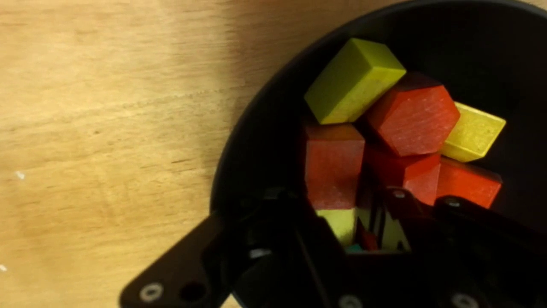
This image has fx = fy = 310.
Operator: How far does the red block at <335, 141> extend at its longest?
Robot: 4.1cm
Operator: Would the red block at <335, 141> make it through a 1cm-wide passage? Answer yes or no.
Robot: no
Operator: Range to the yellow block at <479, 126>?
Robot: 15.7cm
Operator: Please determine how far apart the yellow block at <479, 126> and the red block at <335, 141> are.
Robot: 7.7cm
